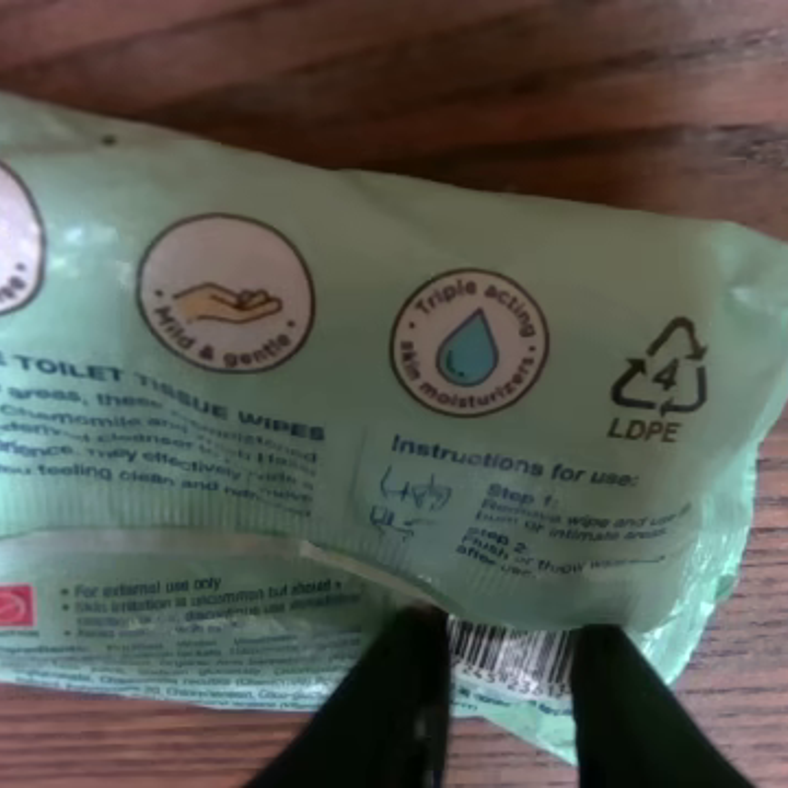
Q: To tow the barcode over to the green wipes packet at pixel (230, 392), which way should the robot drag it, right or left?
A: left
Q: Pulling the barcode to centre it in the picture: is the trailing edge its left or right side?
A: right
Q: A scan reads the image's pixels row by row starting from the top. Which does it reach first, the barcode or the green wipes packet at pixel (230, 392)?
A: the green wipes packet
Q: Which way, right or left, is the wrong direction to pan the camera to centre the green wipes packet at pixel (230, 392)?
A: right
